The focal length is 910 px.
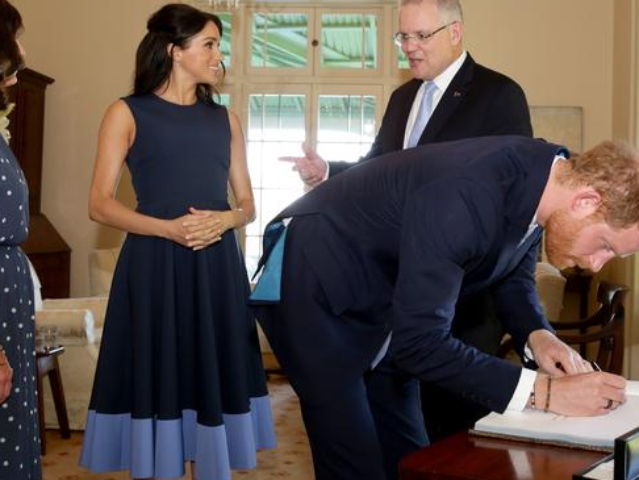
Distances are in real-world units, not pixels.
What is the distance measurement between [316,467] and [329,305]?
33 cm

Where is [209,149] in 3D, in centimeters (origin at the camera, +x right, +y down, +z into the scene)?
(-32, -26, 264)

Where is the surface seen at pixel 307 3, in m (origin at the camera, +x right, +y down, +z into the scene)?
(-0.11, -1.99, 7.70)

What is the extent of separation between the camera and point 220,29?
109 inches

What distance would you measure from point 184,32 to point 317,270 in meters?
1.14

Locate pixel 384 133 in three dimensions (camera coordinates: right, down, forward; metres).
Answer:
(0.22, -0.36, 3.13)

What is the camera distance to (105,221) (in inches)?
101

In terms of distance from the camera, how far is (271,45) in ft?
25.6

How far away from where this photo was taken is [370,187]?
69.8 inches

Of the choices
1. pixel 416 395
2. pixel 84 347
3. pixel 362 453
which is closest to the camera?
pixel 362 453

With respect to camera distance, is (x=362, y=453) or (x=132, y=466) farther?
(x=132, y=466)

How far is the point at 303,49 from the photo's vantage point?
25.6ft

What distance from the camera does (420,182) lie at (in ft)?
5.43

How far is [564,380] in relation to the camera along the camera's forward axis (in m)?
1.58

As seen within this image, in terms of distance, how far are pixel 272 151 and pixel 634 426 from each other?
6.48 m

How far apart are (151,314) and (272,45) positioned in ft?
18.4

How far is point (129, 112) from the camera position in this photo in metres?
2.57

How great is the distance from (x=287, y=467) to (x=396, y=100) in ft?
6.31

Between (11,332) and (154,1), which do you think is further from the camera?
(154,1)

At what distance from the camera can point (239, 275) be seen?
2.65 meters

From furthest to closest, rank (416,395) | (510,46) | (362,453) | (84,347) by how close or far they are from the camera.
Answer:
1. (510,46)
2. (84,347)
3. (416,395)
4. (362,453)

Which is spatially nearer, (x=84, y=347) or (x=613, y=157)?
(x=613, y=157)

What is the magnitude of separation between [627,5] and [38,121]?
15.6ft
